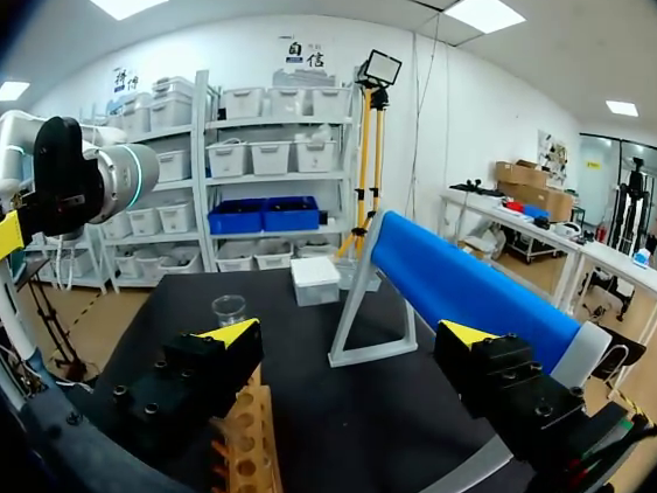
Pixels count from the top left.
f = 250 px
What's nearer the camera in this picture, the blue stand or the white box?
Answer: The blue stand
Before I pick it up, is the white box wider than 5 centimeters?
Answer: Yes
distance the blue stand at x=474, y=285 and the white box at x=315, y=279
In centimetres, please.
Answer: About 42.9 centimeters
